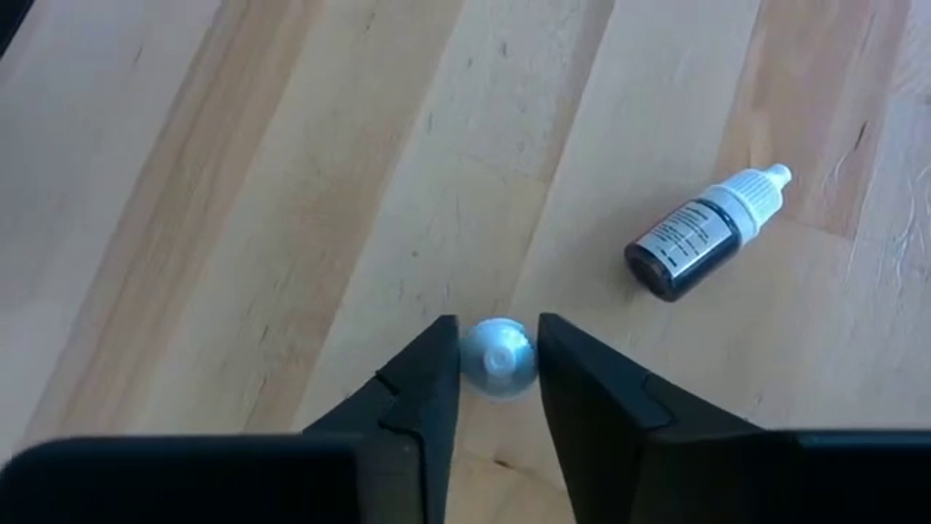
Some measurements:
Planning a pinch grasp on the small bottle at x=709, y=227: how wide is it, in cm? 1.7 centimetres.
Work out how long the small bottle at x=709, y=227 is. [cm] 5.1 centimetres.
